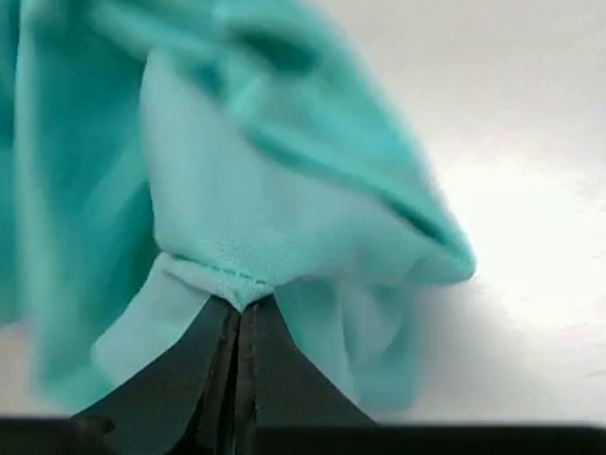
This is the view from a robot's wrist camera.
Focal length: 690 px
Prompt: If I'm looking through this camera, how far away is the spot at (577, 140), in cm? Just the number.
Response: 33.1

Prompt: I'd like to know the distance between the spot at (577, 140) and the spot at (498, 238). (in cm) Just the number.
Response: 6.0

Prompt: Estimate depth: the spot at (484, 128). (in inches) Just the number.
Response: 13.5

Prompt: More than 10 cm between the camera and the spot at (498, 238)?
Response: yes

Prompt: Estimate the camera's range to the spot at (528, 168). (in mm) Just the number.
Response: 334

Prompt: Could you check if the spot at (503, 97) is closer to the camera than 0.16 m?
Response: no

